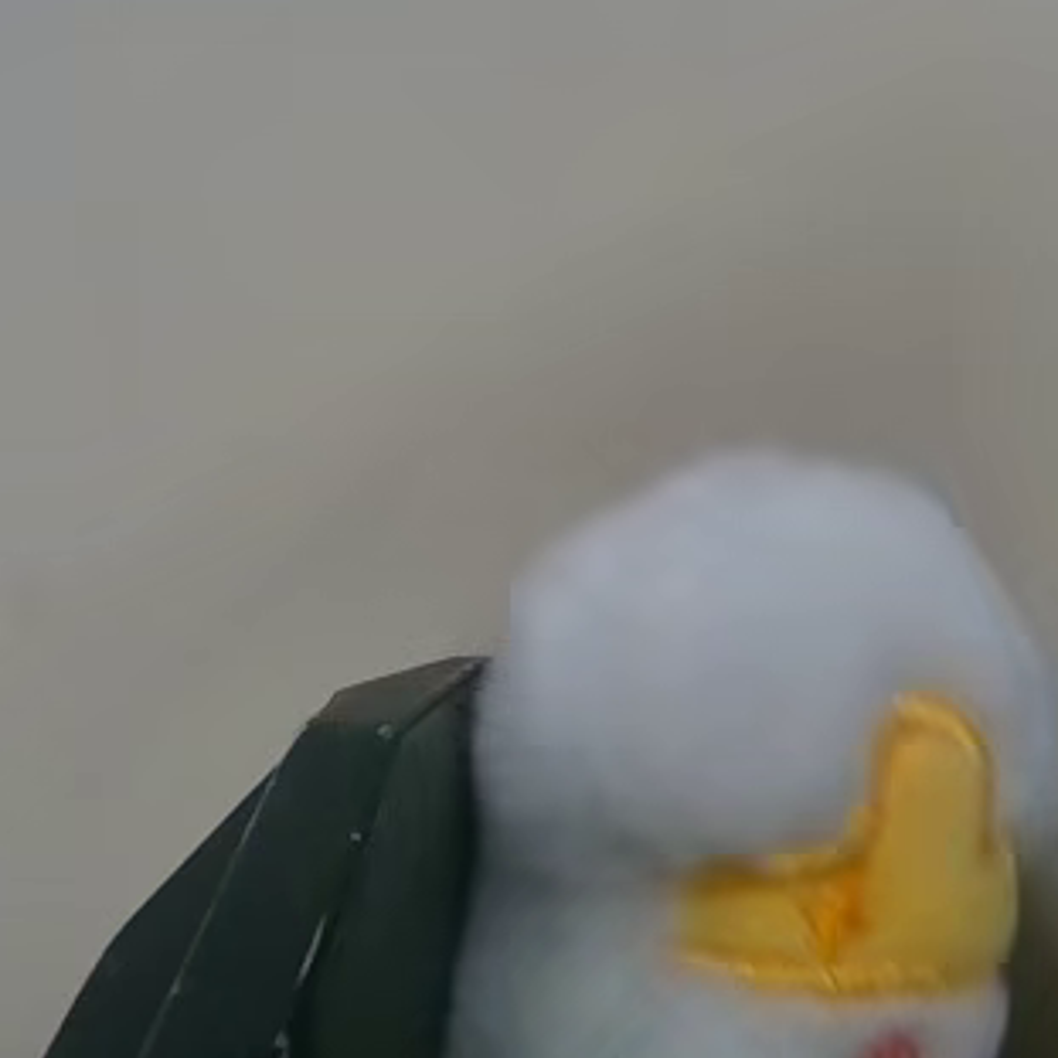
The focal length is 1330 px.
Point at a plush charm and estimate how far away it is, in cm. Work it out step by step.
Pixel: (770, 750)
Opposite edges: (480, 811), (1009, 941)
Apparent size = sqrt((1009 - 480)^2 + (941 - 811)^2) = 545 px
Physical size ≈ 3.5 cm
Distance from the camera = focal length * physical size / apparent size = 1330 * 3.5 / 545 = 8.5 cm
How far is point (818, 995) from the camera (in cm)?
8.0
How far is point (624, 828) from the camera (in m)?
0.082
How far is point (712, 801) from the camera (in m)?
0.081
